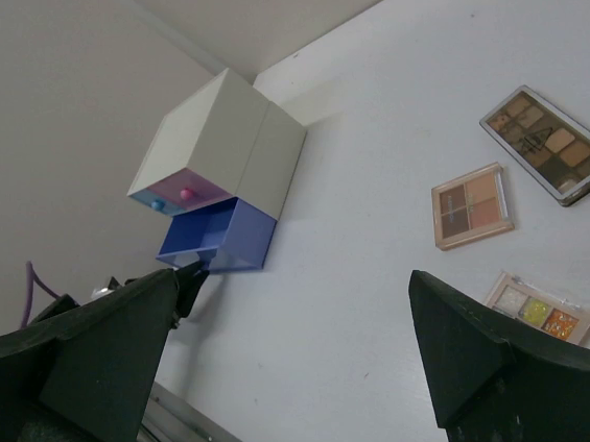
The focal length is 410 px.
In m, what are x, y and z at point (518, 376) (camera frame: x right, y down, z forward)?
(0.039, 0.027, 0.069)

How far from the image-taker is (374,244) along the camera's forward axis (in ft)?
1.455

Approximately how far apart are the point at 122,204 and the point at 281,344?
527 mm

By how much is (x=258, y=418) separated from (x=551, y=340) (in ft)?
1.422

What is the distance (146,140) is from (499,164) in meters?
0.736

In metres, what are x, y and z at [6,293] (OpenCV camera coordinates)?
(-0.501, 0.126, 0.718)

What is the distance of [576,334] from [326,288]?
0.845 ft

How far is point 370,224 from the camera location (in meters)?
0.464

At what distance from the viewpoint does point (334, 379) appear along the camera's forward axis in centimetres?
40.0

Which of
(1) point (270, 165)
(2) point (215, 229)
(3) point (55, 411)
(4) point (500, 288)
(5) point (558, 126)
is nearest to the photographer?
(3) point (55, 411)

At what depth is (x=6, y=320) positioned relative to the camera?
2.343ft

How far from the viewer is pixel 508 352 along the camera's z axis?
7.4cm

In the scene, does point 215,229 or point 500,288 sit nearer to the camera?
point 500,288

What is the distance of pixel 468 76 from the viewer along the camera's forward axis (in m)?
0.452

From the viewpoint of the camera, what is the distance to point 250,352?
520 mm

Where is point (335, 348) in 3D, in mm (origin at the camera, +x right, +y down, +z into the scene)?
(42, 131, 417)

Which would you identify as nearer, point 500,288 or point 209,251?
point 500,288

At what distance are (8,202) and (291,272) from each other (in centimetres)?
54.9

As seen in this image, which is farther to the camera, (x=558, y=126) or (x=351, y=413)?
(x=351, y=413)

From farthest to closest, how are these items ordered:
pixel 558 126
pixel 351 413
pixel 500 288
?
pixel 351 413 → pixel 558 126 → pixel 500 288

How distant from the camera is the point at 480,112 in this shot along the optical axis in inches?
16.34

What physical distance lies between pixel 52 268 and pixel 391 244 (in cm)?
64.6

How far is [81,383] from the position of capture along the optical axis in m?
0.091
